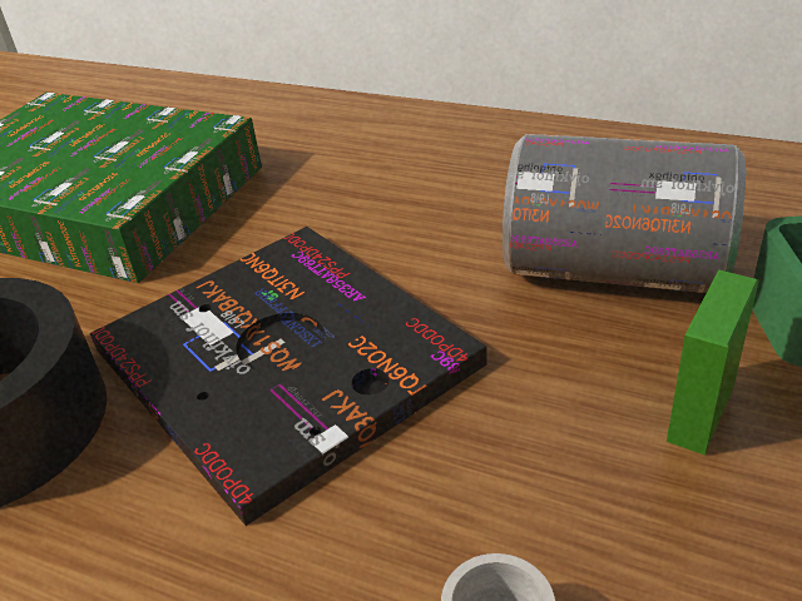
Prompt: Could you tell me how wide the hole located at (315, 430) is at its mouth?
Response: 0.5 cm.

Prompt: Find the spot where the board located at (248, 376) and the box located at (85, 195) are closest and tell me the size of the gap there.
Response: 3.8 cm.

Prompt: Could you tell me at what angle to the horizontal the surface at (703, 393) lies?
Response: 90°.

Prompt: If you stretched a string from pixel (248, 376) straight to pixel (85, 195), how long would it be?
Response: 17.6 cm.

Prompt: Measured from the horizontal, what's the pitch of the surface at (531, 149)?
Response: 9°.

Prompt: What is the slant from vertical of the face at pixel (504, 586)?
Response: 3°.

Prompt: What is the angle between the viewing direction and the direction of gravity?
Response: 52°.

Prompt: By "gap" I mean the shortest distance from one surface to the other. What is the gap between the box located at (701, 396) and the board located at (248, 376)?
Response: 9.0 cm.

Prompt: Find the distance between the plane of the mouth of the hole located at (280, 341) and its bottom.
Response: 0.5 cm.

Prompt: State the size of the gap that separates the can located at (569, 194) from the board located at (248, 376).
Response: 4.5 cm.

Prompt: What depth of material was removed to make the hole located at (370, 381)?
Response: 0.7 cm.

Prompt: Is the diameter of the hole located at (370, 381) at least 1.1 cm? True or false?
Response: True.

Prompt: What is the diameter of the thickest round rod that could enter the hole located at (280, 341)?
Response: 4.4 cm.

